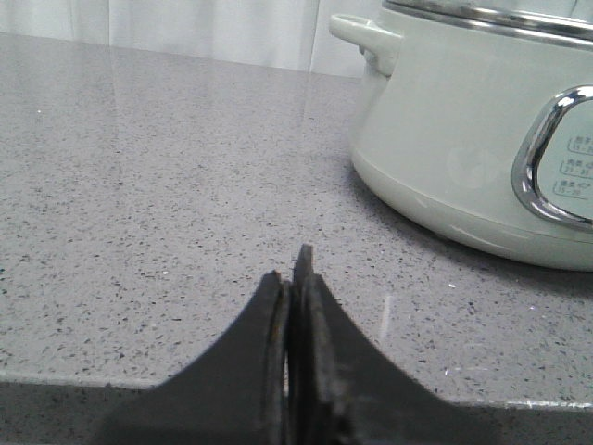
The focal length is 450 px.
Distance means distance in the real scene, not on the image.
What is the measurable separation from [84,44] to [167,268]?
62.7 centimetres

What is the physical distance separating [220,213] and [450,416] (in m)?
0.250

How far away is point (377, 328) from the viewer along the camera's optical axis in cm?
21.9

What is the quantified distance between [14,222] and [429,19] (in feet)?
0.862

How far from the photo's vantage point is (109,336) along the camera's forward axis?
0.638ft

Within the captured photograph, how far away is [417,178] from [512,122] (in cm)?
6.2

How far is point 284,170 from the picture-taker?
1.246 feet

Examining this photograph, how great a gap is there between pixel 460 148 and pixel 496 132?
0.069 feet

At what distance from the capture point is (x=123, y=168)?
34.2 cm

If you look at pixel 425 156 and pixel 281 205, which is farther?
pixel 281 205

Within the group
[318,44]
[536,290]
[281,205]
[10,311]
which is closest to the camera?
[10,311]

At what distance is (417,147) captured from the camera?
27.5cm

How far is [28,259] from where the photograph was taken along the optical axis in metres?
0.233

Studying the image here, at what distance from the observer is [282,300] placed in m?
0.113

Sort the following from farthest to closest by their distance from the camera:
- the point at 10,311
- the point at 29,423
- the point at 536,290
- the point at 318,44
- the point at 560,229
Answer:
1. the point at 318,44
2. the point at 536,290
3. the point at 560,229
4. the point at 10,311
5. the point at 29,423

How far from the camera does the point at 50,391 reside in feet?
0.560

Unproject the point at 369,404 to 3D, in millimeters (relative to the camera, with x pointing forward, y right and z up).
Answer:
(60, 10, -27)

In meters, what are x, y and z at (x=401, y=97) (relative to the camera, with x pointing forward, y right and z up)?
(0.281, 0.064, 0.064)

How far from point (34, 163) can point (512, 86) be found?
1.037ft

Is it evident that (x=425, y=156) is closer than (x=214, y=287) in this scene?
No

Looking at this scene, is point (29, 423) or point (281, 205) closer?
point (29, 423)

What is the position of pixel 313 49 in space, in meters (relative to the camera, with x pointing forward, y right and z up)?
(0.754, 0.027, 0.252)

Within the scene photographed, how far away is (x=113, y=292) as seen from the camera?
0.718 feet
